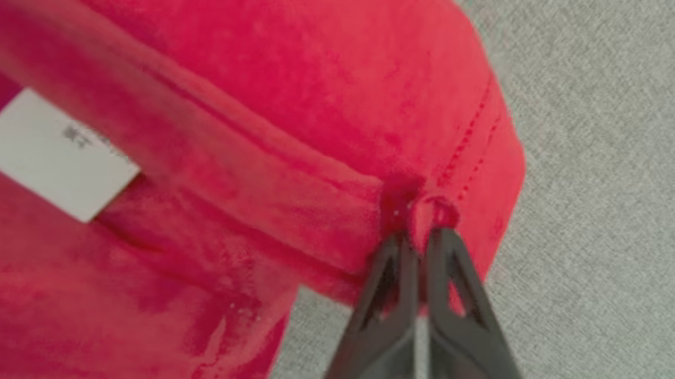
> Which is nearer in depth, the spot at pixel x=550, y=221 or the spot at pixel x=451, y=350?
The spot at pixel x=451, y=350 sits closer.
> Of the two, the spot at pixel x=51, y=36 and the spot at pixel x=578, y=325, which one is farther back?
The farther one is the spot at pixel x=578, y=325.
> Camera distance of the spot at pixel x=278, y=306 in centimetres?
Estimated at 13.9cm.
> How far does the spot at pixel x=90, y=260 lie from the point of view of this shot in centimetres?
I'd estimate 12.5cm.
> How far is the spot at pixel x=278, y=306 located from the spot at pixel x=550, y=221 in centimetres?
10.0cm
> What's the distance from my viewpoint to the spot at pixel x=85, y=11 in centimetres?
10.7cm, roughly.
